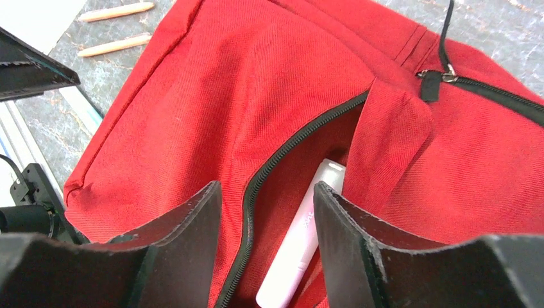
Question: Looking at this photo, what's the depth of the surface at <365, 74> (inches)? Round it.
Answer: In camera coordinates, the surface at <365, 74> has a depth of 7 inches.

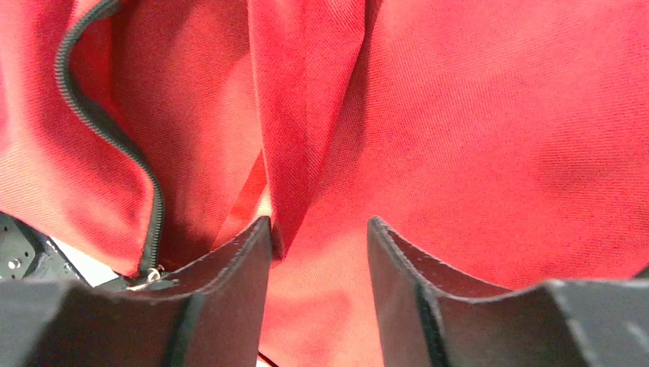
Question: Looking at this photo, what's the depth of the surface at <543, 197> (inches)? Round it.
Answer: In camera coordinates, the surface at <543, 197> has a depth of 6 inches.

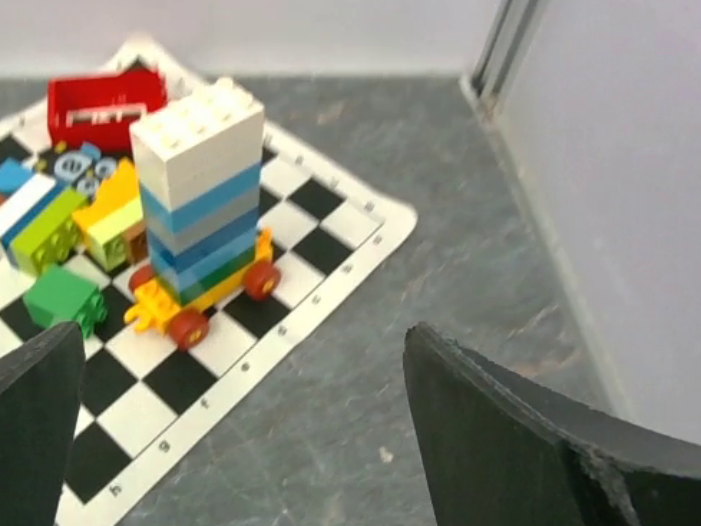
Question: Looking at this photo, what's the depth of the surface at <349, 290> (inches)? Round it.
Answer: In camera coordinates, the surface at <349, 290> has a depth of 18 inches.

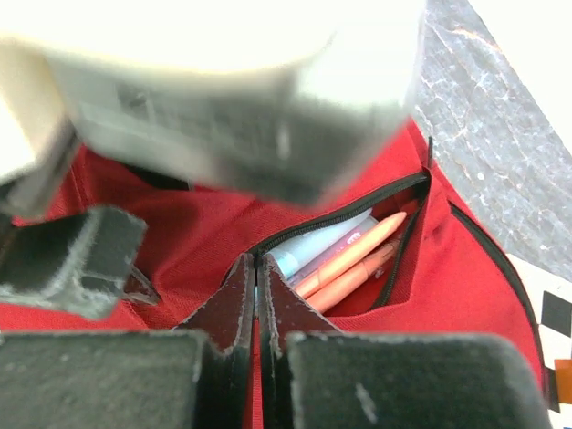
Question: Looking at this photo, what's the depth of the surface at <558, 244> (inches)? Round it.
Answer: In camera coordinates, the surface at <558, 244> has a depth of 17 inches.

